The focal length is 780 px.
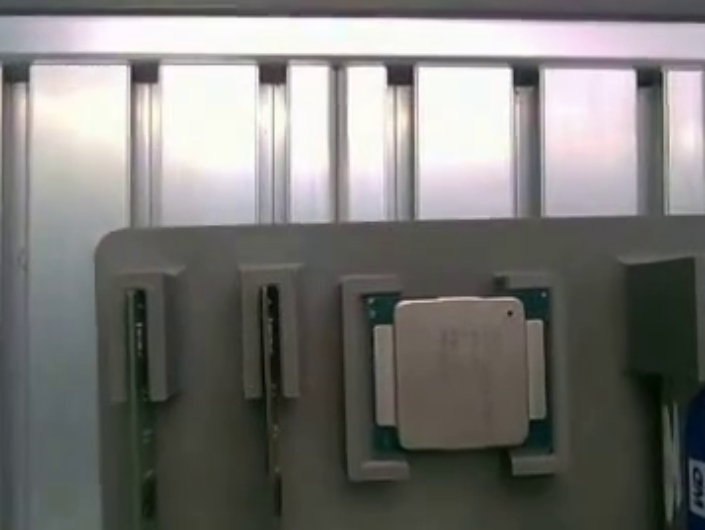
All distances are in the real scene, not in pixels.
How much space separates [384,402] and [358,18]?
0.12 m

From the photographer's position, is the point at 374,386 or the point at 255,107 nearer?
the point at 374,386

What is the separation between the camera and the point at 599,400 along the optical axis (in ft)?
0.79

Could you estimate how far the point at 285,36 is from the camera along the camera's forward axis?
0.25m

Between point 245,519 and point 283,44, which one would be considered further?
point 283,44

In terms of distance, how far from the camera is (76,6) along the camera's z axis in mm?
242

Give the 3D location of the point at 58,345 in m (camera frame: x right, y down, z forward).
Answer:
(-0.090, 0.024, 0.230)

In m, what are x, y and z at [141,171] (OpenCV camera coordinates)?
(-0.066, -0.029, 0.240)

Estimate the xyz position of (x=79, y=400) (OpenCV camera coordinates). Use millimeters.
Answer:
(-83, 41, 229)

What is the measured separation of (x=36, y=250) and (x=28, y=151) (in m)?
0.03

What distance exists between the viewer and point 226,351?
22.9 centimetres

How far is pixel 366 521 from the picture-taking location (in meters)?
0.23

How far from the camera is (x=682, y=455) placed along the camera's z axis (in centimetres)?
22.2

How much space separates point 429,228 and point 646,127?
8.1cm

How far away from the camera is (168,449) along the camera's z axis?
225mm

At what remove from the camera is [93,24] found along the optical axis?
24.1 cm

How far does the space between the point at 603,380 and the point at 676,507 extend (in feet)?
0.13

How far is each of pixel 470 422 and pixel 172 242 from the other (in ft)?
0.33

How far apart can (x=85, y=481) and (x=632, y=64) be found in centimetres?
21.5

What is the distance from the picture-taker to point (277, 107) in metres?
0.25
